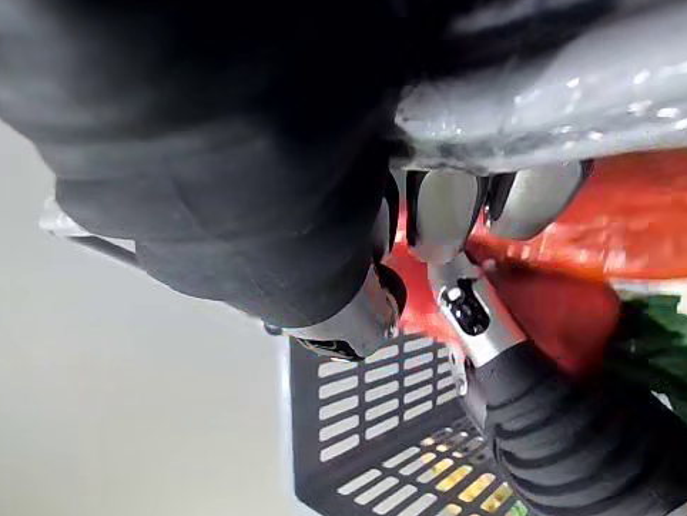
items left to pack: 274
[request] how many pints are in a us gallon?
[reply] there are 8 pints in a us gallon.
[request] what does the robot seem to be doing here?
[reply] it seems to be handling a red packaged item by a basket.
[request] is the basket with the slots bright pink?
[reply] no, it's dark grey
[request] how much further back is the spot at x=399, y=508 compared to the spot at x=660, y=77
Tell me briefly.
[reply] By about 0.235 meters.
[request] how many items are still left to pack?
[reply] 274 items
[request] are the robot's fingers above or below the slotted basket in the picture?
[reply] above
